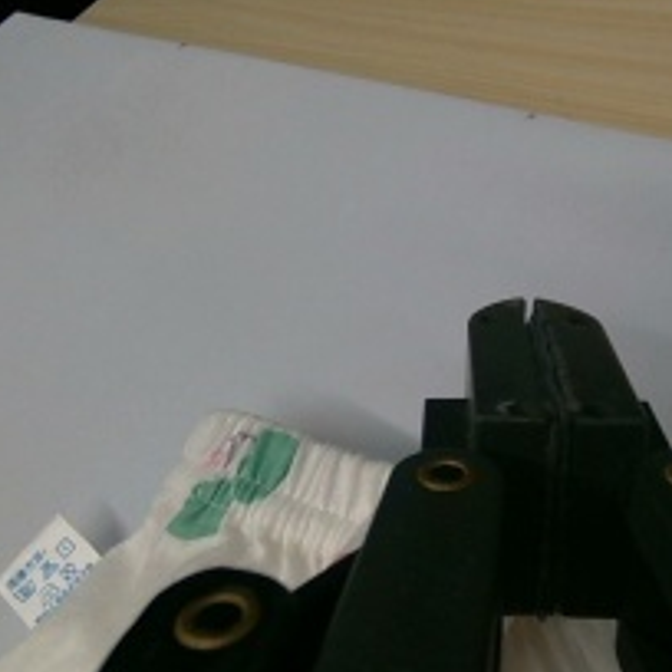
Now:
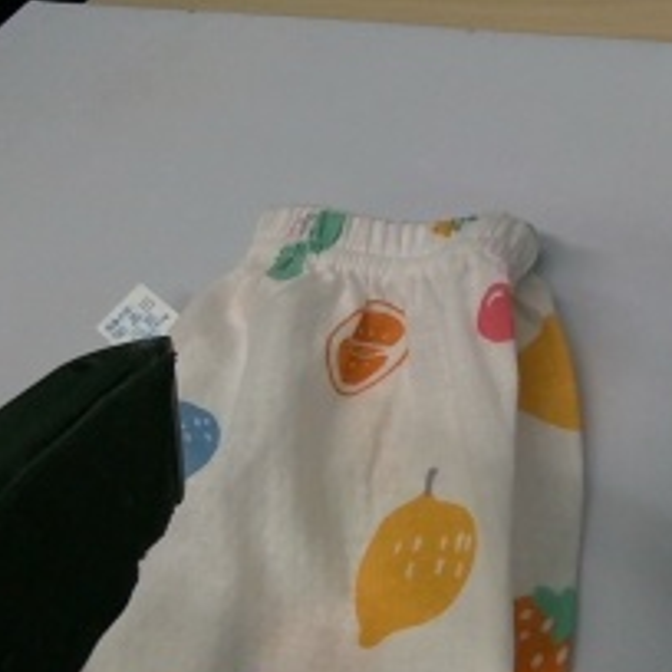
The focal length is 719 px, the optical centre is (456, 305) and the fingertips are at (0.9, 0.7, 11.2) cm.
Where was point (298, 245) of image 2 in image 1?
[219, 483]
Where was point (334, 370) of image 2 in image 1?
out of view
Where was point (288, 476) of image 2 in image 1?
out of view
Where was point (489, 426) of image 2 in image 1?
out of view
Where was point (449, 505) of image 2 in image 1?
out of view
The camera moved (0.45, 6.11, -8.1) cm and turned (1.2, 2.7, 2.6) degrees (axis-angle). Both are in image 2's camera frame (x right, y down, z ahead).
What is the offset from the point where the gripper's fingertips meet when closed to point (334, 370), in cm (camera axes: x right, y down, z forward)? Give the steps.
In image 1: out of view, so can't triangulate
Estimated depth ≈ 18.2 cm
Right of the camera = (x - centre x) · depth / focal length = (334 - 456) · 18.2 / 719 = -3.1 cm
Down from the camera = (y - centre y) · depth / focal length = (370 - 305) · 18.2 / 719 = 1.6 cm
From the fingertips = (right, down, depth) - fingertips = (-3.1, 1.6, 18.2) - (0.9, 0.7, 11.2) = (-4.0, 0.9, 7.0) cm
Is that point where the fingertips would close? no
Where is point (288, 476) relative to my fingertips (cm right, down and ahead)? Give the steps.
In image 1: out of view, so can't triangulate
Estimated depth ≈ 17.0 cm
Right of the camera = (x - centre x) · depth / focal length = (288 - 456) · 17.0 / 719 = -4.0 cm
Down from the camera = (y - centre y) · depth / focal length = (476 - 305) · 17.0 / 719 = 4.0 cm
From the fingertips = (right, down, depth) - fingertips = (-4.0, 4.0, 17.0) - (0.9, 0.7, 11.2) = (-4.9, 3.3, 5.8) cm
Is that point where the fingertips would close? no
